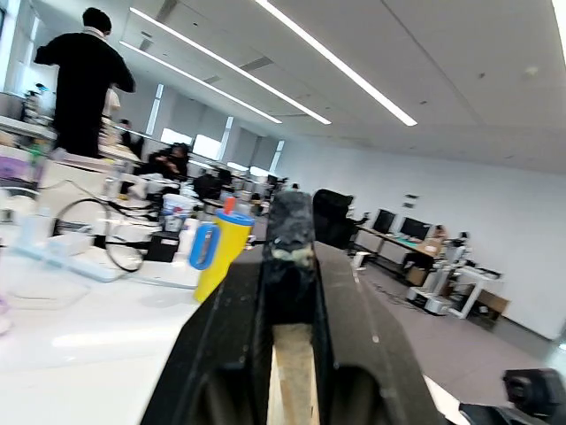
> Now find how far pixel 307,275 is from pixel 227,230.
A: 20.4 inches B: 43.8 inches
A
> need distance pixel 370,296 to pixel 212,241
A: 20.6 inches B: 14.2 inches
A
> Need depth of pixel 227,230 from the camera.
A: 10.9 inches B: 22.3 inches C: 7.6 inches D: 15.6 inches
B
> I want the one farther from the camera, pixel 370,296 or pixel 32,350.
A: pixel 32,350 B: pixel 370,296
A
> What's the depth of pixel 212,241 in this frame?
A: 10.0 inches B: 2.1 inches C: 4.6 inches D: 21.9 inches
D
> How far is pixel 29,224 from me, looking through this camera?
A: 21.7 inches B: 8.1 inches C: 13.2 inches D: 35.5 inches
A
> Which is nearer to us in this shot, pixel 307,275 or pixel 87,274?
A: pixel 307,275 B: pixel 87,274
A
> In the actual world, pixel 29,224 is how far from pixel 32,350?
A: 35.0 inches B: 13.1 inches C: 21.5 inches D: 57.2 inches
B
